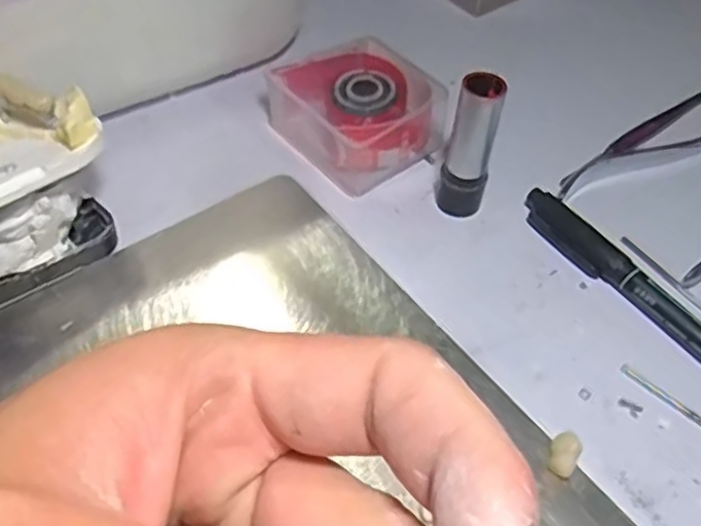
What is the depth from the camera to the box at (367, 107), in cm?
30.5
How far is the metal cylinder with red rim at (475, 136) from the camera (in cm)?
27.0
